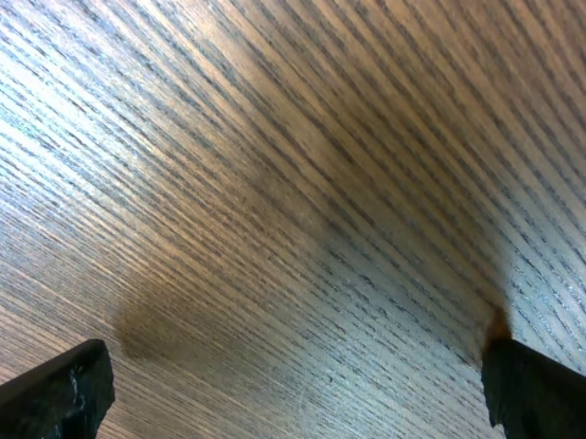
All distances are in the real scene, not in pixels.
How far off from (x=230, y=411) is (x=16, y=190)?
8.0 centimetres

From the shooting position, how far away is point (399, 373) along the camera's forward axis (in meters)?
0.103

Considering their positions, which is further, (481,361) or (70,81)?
(481,361)

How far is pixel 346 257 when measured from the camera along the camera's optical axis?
88 mm

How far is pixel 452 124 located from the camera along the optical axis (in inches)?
2.86

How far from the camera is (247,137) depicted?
0.252 feet

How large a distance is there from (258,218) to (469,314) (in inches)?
2.15

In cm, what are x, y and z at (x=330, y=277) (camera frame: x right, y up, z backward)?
(0.9, -1.3, -9.0)

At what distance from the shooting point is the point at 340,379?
10.5 centimetres

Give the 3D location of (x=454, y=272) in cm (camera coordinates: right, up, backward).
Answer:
(3.6, -1.2, -8.7)

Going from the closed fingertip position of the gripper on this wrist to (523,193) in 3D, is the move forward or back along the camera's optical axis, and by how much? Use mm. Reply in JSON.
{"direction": "back", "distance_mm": 17}

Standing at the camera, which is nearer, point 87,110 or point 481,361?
point 87,110

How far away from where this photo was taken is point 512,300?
90mm

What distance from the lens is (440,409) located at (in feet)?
0.355

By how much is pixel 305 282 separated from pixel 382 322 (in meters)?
0.022

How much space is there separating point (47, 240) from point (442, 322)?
9.4 centimetres

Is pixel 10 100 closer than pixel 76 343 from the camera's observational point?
Yes

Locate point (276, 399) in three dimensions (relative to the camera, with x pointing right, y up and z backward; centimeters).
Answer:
(-0.5, -5.0, -11.1)

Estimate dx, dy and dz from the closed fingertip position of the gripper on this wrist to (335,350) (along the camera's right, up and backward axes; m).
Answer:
(0.008, 0.001, -0.006)

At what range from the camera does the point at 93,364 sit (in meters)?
0.089

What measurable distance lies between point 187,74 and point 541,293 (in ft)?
0.291

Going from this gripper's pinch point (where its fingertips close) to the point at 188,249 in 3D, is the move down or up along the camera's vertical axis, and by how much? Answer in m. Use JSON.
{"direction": "up", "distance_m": 0.027}

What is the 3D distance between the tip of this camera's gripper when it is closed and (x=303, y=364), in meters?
0.009

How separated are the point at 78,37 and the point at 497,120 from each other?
0.077 metres

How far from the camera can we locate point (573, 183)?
0.250ft
